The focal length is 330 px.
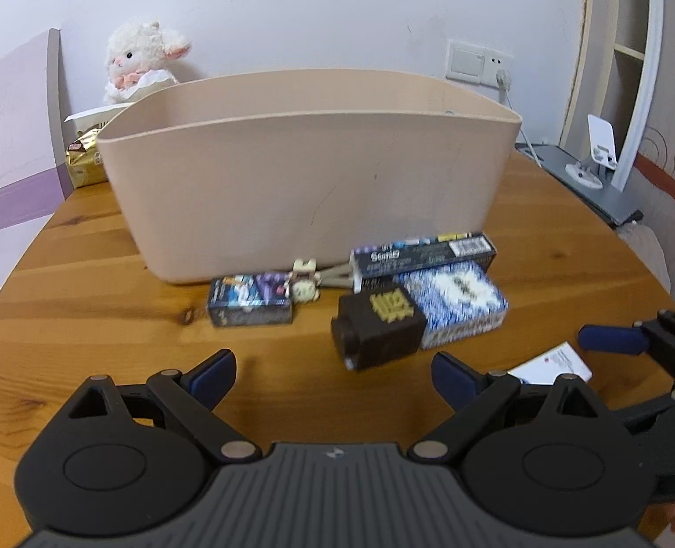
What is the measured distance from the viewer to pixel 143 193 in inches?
6.22

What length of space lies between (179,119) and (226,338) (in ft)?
0.793

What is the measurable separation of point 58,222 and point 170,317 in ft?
0.883

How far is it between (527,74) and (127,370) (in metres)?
0.885

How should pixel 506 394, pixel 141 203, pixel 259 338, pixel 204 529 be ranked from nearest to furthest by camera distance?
pixel 204 529, pixel 506 394, pixel 141 203, pixel 259 338

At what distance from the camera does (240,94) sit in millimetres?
297

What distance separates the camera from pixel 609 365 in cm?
17.5

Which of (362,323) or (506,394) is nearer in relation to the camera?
(506,394)

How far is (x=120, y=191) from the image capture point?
160 millimetres

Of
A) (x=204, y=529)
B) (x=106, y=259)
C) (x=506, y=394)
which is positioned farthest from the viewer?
(x=106, y=259)

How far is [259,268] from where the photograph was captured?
0.704 feet

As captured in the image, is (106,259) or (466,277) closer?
(466,277)

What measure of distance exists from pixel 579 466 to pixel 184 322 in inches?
8.53

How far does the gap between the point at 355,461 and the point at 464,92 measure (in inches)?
12.49

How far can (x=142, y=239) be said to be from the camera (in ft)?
0.610

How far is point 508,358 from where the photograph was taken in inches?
7.30

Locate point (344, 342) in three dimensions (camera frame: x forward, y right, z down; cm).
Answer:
(16.8, 0.4, 3.5)

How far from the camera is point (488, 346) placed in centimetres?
19.2

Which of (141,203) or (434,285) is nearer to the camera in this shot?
(141,203)

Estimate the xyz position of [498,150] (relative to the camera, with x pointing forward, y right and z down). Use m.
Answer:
(0.189, 0.108, -0.082)

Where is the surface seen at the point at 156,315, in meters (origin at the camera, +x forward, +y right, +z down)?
(0.202, -0.125, 0.029)

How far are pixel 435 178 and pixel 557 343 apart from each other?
0.146 metres

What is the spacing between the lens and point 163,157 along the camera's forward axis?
0.145 meters
